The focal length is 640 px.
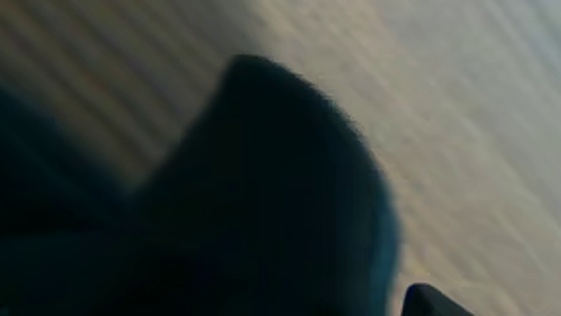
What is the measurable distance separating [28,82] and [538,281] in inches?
9.15

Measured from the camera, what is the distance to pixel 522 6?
12.30 inches

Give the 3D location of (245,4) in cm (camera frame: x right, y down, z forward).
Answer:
(-1.3, -5.4, 21.9)

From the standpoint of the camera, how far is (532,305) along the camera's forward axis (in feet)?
0.965

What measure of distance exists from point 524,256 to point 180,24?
0.604ft

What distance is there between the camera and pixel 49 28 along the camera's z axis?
177 millimetres

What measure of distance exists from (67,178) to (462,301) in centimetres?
16.9

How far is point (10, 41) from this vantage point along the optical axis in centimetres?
17.0

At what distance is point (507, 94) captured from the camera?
29.9 cm

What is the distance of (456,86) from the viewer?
27.9 cm

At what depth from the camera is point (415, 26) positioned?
0.269 m

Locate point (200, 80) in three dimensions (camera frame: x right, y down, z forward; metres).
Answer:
(-0.027, -0.025, 0.206)

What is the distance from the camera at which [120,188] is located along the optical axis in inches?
7.32

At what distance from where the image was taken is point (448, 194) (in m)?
0.270

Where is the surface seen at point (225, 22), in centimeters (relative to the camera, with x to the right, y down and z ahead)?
(-1.9, -4.6, 21.4)
